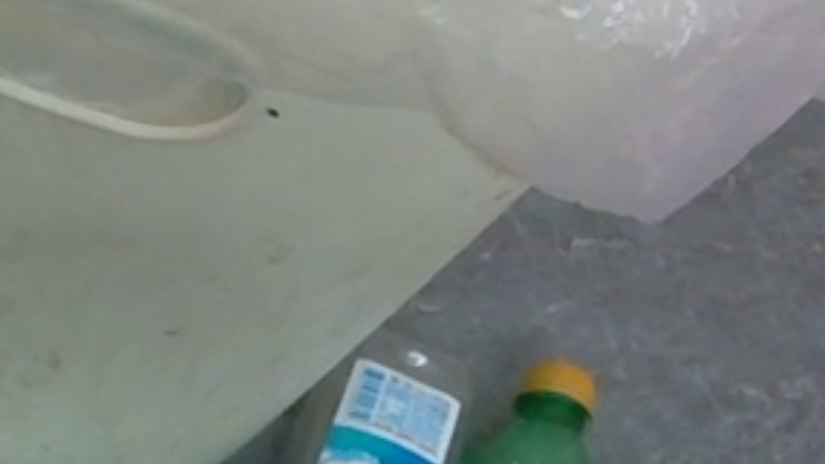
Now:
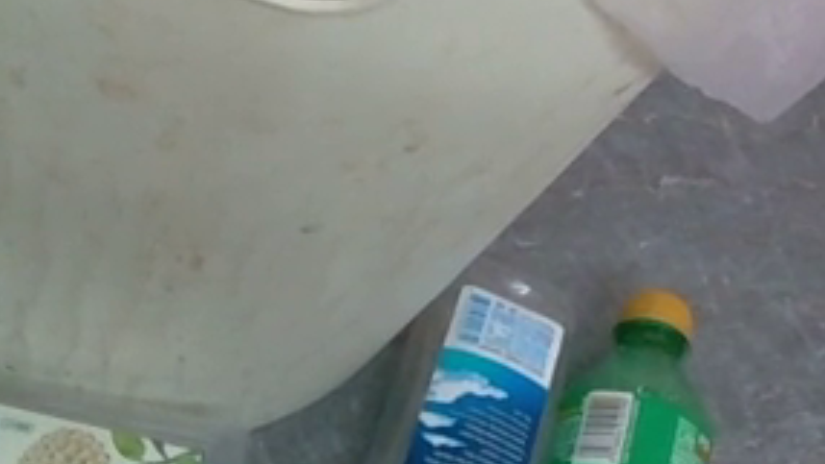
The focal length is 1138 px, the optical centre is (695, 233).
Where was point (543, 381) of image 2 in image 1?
[436, 459]
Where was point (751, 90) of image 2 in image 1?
[630, 203]
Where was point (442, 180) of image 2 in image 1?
[313, 284]
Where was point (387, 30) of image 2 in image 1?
[240, 157]
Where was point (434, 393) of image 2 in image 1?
out of view
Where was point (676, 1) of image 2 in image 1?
[542, 132]
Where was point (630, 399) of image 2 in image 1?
out of view
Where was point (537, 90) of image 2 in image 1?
[407, 206]
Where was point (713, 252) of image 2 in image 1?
[624, 316]
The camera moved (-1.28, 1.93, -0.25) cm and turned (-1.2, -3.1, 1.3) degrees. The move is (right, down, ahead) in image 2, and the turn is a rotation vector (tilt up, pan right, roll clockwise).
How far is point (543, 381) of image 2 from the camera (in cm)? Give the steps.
In image 1: (436, 459)
Lens distortion: small
With the camera's turn undone = (436, 459) rotated by (1.2, 3.1, -1.3) degrees = (506, 437)
Parallax in y = 437 - 381 = 56 px
Pixels from centre = 437 - 233 = 204 px
Depth = (focal length * move down - pixels from centre * move ahead) / parallax = (1138 * 1.93 - 204 * (-0.25)) / 56 = (2196.34 - (-51)) / 56 = 2247.34 / 56 = 40.1 cm
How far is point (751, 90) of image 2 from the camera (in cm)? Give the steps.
In image 1: (630, 203)
Lens distortion: small
With the camera's turn undone = (630, 203) rotated by (1.2, 3.1, -1.3) degrees = (691, 180)
Parallax in y = 180 - 90 = 90 px
Pixels from centre = 180 - 233 = -53 px
Depth = (focal length * move down - pixels from centre * move ahead) / parallax = (1138 * 1.93 - (-53) * (-0.25)) / 90 = (2196.34 - 13.25) / 90 = 2183.09 / 90 = 24.3 cm
